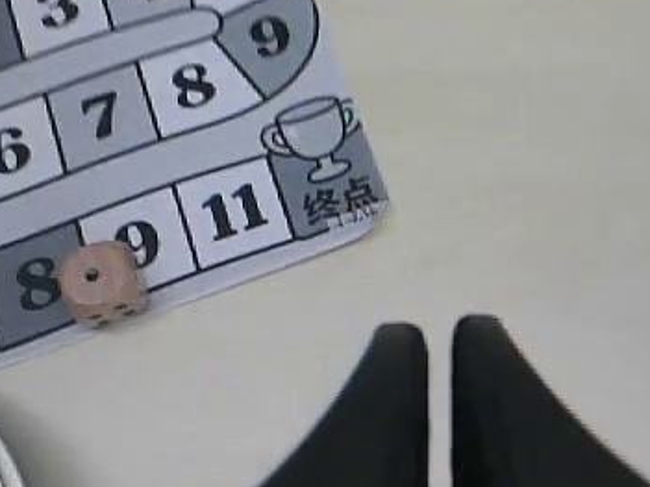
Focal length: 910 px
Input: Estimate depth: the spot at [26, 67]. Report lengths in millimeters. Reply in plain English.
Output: The spot at [26, 67] has a depth from the camera of 468 millimeters.
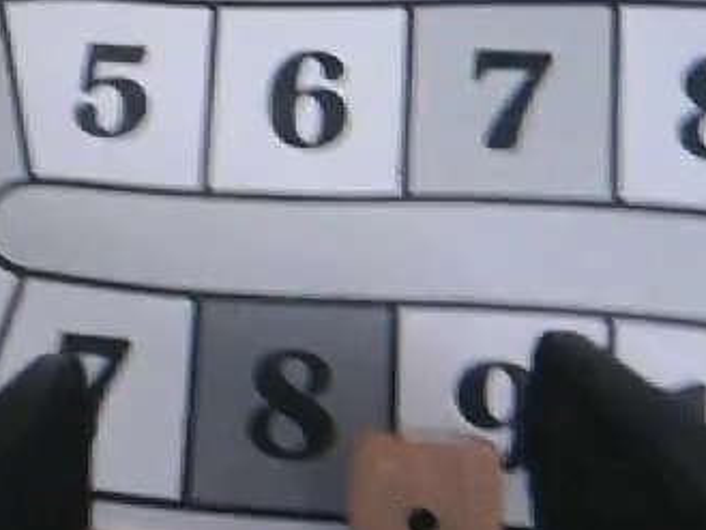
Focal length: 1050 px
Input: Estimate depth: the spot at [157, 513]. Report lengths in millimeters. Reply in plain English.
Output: The spot at [157, 513] has a depth from the camera of 246 millimeters.
